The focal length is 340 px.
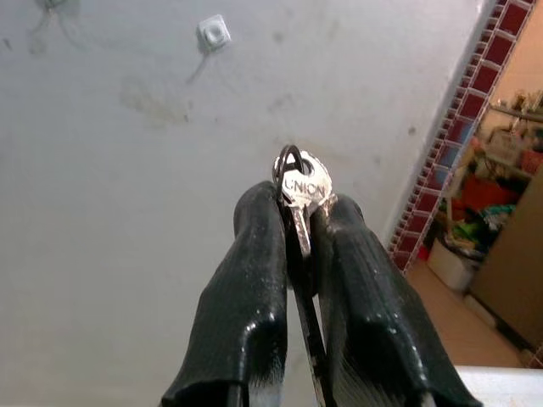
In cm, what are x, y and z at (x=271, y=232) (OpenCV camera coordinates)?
(0.0, 0.7, 7.4)

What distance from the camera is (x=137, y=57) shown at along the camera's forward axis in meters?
0.55

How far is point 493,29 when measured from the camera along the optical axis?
628mm

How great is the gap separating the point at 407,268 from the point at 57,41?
31.64 inches

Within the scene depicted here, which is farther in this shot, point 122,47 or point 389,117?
point 389,117

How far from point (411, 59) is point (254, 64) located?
322mm

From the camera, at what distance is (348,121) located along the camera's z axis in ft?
2.23

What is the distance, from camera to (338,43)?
63.0cm

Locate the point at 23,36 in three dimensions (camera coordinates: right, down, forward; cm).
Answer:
(-36.9, -24.4, 50.6)

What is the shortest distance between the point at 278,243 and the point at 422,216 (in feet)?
2.43

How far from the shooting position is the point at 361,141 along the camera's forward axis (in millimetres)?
700

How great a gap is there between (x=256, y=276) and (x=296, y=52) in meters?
0.62

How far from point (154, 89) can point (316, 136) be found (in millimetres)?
309

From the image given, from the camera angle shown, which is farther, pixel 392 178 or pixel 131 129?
pixel 392 178

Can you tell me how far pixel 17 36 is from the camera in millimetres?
505

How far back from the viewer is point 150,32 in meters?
0.55

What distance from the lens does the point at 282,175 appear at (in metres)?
0.09

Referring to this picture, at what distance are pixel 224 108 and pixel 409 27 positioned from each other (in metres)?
0.39

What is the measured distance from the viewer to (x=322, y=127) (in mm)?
671

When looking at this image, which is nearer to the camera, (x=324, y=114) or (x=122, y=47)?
(x=122, y=47)

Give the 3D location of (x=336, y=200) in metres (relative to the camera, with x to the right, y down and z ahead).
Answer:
(0.017, 0.000, 0.087)
